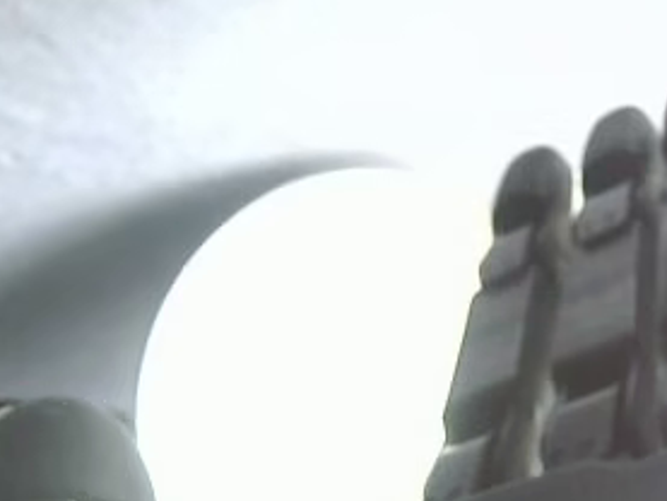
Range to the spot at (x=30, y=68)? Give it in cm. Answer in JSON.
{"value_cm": 24.8}
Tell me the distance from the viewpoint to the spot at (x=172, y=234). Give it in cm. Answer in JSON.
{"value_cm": 35.2}
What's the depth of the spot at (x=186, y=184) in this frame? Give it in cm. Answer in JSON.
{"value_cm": 32.2}
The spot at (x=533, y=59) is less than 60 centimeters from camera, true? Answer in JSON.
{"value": true}
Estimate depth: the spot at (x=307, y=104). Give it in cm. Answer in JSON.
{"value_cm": 30.0}
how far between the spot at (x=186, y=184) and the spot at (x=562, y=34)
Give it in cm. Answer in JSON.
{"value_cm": 15.2}
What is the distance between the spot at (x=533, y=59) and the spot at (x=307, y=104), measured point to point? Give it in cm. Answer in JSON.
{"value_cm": 9.0}
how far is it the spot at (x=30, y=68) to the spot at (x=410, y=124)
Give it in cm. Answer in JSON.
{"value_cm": 13.6}
